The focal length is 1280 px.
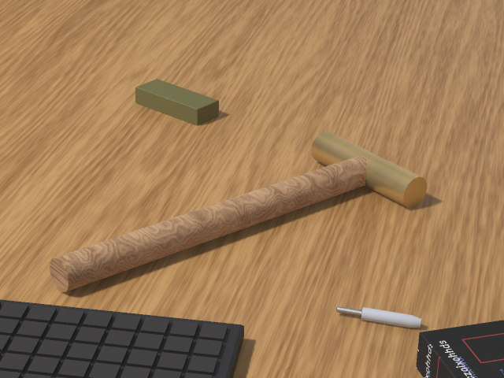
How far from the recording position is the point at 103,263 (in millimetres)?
892

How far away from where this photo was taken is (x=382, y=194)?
1.035m

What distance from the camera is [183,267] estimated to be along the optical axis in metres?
0.926

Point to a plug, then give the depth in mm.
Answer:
(383, 316), 860 mm

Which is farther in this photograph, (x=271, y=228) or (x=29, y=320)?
(x=271, y=228)

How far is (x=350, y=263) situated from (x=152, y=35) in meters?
0.517

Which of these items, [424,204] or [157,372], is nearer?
[157,372]

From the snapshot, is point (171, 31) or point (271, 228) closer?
point (271, 228)

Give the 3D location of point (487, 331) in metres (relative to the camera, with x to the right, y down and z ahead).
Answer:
(0.149, 0.090, 0.809)

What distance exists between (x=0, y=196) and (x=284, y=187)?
228 millimetres

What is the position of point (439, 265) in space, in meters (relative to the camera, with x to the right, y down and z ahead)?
(0.137, 0.056, 0.939)

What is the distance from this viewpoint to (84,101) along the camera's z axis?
1.200 m

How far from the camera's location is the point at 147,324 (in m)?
0.825

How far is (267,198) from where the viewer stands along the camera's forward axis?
97.9 centimetres

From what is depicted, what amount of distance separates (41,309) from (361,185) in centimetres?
31.8

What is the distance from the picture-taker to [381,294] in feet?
2.953

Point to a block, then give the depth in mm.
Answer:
(177, 101), 1163 mm

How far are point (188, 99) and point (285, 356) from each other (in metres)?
0.400

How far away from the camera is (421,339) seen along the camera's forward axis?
31.65 inches
